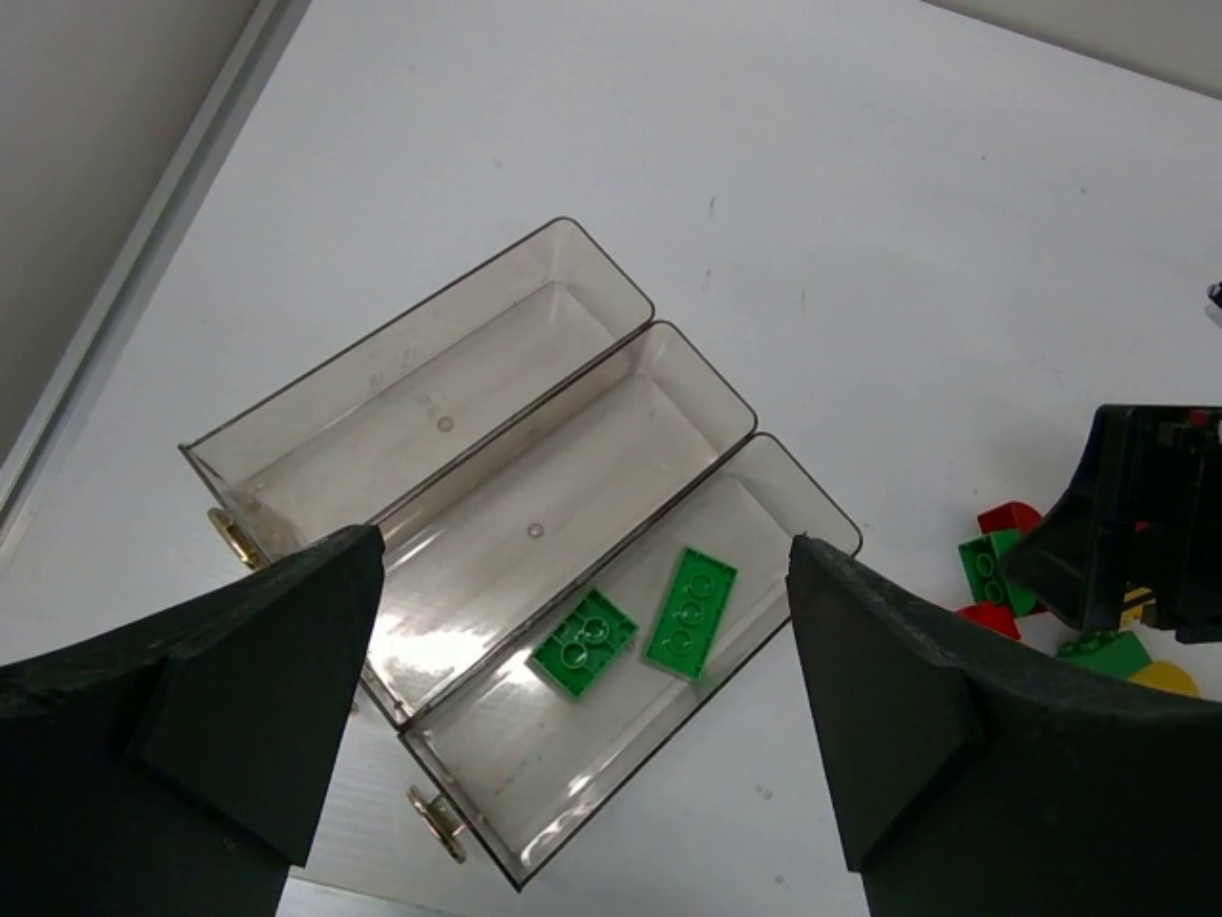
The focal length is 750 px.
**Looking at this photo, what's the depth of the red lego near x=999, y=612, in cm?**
40.0 centimeters.

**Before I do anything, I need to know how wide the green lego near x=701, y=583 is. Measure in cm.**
3.0 centimeters.

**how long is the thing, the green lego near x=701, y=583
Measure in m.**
0.063 meters.

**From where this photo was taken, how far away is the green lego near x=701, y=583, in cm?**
40.1 centimeters.

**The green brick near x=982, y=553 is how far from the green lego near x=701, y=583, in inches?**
6.6 inches.

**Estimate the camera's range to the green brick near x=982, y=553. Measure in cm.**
43.0 centimeters.

